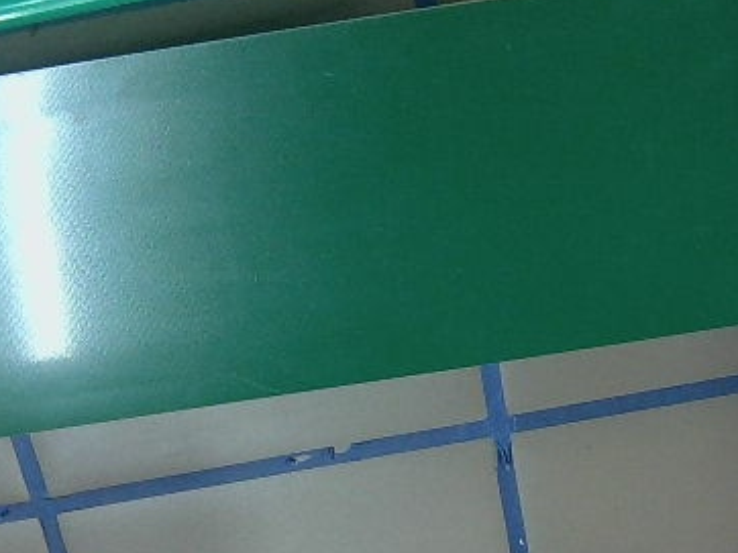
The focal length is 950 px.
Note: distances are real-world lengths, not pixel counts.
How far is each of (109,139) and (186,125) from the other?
0.032 m

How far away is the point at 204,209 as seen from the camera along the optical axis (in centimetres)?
40.1

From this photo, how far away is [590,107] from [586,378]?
15.7 cm

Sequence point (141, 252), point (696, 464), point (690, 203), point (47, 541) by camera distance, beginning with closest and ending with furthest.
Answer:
point (690, 203) → point (141, 252) → point (696, 464) → point (47, 541)

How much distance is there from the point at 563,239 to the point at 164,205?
0.165 metres

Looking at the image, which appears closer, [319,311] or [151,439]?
[319,311]

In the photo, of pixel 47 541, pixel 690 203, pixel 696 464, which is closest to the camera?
pixel 690 203

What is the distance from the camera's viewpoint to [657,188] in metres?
0.382

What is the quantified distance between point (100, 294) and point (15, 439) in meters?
0.141

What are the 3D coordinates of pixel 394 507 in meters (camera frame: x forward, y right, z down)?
(0.500, 0.013, 0.123)

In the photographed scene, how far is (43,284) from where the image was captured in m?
0.413

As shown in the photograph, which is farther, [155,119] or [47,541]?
[47,541]

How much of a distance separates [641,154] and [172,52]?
191mm

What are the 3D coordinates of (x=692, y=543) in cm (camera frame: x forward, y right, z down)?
(49.3, 17.5, 14.5)

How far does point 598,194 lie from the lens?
385 mm

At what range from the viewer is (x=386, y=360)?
1.328 ft

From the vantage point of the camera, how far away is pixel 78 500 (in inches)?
20.17

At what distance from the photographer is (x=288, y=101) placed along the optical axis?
0.390 meters

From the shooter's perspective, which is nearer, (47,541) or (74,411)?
(74,411)

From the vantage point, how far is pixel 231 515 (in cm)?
50.8

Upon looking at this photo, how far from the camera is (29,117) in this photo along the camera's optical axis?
40.1 cm

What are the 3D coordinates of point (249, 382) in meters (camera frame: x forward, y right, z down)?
(0.412, -0.051, 0.046)

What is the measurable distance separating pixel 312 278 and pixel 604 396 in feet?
0.572
